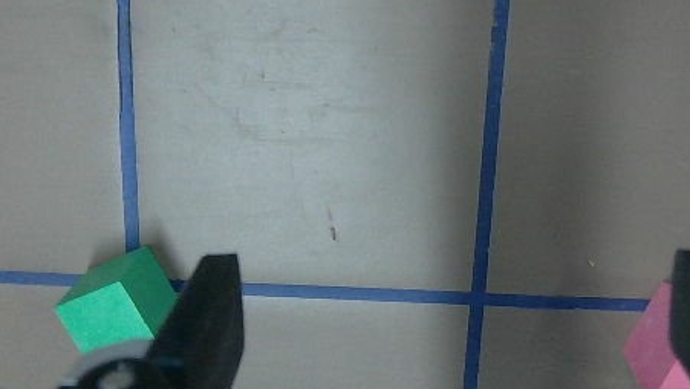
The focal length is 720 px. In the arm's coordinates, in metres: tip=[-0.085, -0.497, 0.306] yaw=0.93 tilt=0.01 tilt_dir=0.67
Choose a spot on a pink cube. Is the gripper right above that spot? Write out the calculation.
Pink cube: pixel (658, 372)
Going straight down, the gripper lands at: (428, 54)
Offset right in the image ≈ 0.143 m
Offset up in the image ≈ -0.202 m
Image right, in the arm's axes = (cos(yaw), sin(yaw)) = (cos(0.93), sin(0.93)) = (0.598, 0.802)
Image up, in the arm's axes = (-sin(yaw), cos(yaw)) = (-0.802, 0.598)
Move = offset right · image right + offset up · image up = 0.143 · (0.598, 0.802) + (-0.202) · (-0.802, 0.598) = (0.248, -0.006) m
New position = tip + move = (-0.085, -0.497) + (0.248, -0.006) = (0.163, -0.503) m
Length of the move = √(0.248² + (-0.006)²) = 0.248 m
Lined up (within 0.02 m)? 0.248 ≥ 0.02, so no
